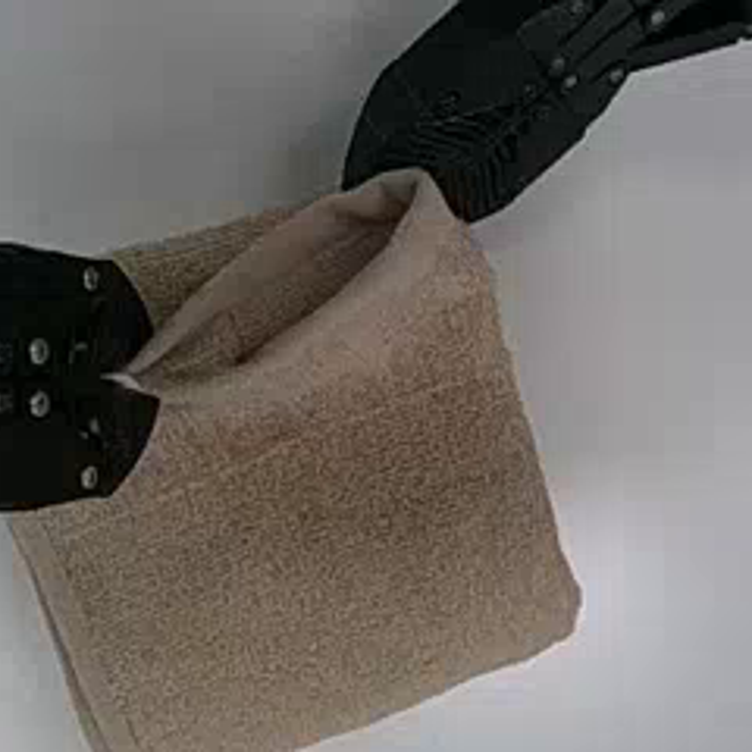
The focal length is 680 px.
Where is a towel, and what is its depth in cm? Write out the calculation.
Location: (314, 571)
Endpoints: (23, 552), (520, 411)
Size in the image = √((520 - 23)² + (552 - 411)²) = 517 px
True size ≈ 17.8 cm
Depth = focal length × true size / size in the image = 680 × 17.8 / 517 = 23.4 cm
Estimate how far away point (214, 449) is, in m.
0.227
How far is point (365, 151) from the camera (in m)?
0.207
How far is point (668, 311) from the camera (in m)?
0.310
